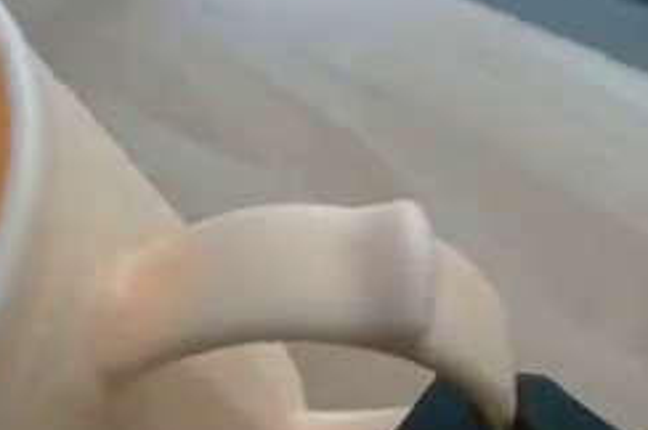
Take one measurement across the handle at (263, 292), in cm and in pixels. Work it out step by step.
Physical span ≈ 3.9 cm
Endpoints: (125, 267), (506, 338)
Apparent span = √((506 - 125)² + (338 - 267)²) = 388 px
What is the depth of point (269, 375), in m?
0.123
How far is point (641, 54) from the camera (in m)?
1.582
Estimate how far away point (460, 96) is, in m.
0.229
